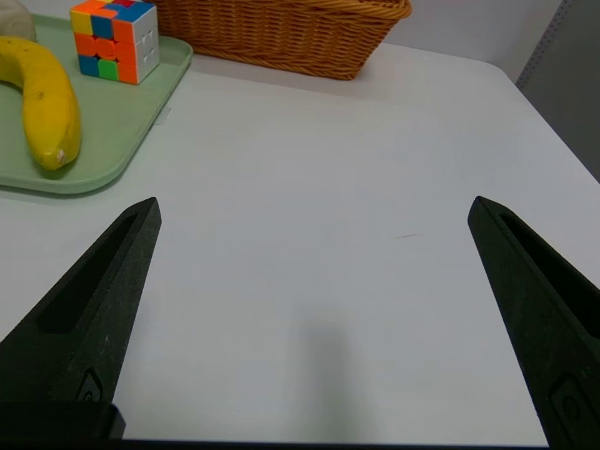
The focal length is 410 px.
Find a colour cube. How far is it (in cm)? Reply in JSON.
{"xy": [115, 25], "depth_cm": 33.6}
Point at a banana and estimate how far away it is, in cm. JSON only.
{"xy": [7, 58], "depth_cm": 31.2}
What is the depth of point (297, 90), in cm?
41.2
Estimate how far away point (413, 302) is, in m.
0.232
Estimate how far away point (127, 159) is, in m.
0.278
